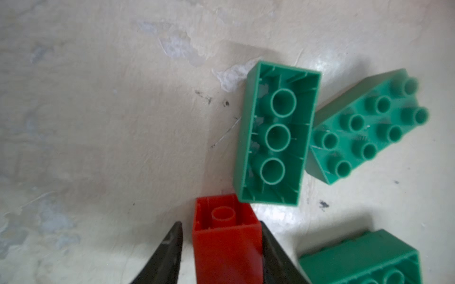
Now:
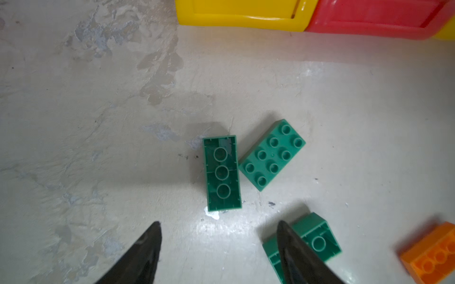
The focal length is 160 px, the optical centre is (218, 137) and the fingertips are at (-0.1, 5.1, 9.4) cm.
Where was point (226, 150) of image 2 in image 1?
[295, 98]
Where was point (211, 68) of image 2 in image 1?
out of view
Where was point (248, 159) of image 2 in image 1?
[325, 125]
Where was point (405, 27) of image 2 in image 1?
out of view
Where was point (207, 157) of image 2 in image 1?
[258, 104]
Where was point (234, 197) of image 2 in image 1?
[287, 185]
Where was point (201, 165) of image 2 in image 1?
[231, 120]
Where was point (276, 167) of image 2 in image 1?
[373, 149]
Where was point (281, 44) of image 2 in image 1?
out of view
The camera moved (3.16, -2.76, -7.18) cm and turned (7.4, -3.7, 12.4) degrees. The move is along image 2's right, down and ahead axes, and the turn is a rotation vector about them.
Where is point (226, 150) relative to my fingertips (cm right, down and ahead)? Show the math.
In image 1: (295, 98)
Lens distortion: small
Without the rotation = (295, 98) rotated by (-7.4, 3.7, -12.4) degrees = (297, 102)
Parallax in x = 297 - 226 = 71 px
Pixels from centre = 297 - 218 = 79 px
Depth = (focal length × move right - pixels from centre × move ahead) / parallax = (160 × 3.16 - 79 × (-7.18)) / 71 = (505.6 - (-567.22)) / 71 = 1072.82 / 71 = 15.1 cm
Right of the camera = (x - centre x) × depth / focal length = (226 - 218) × 15.1 / 160 = 0.8 cm
Down from the camera = (y - centre y) × depth / focal length = (150 - 137) × 15.1 / 160 = 1.2 cm
From the fingertips = (right, down, depth) - fingertips = (0.8, 1.2, 15.1) - (-0.1, 5.1, 9.4) = (0.9, -3.9, 5.7) cm
Between the fingers? no
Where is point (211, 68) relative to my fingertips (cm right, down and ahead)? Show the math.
In image 1: out of view, so can't triangulate
Depth by eye ≈ 17.3 cm
Right of the camera ≈ -0.8 cm
Down from the camera ≈ -7.0 cm
From the fingertips = (right, down, depth) - fingertips = (-0.8, -7.0, 17.3) - (-0.1, 5.1, 9.4) = (-0.7, -12.1, 7.9) cm
Between the fingers? no
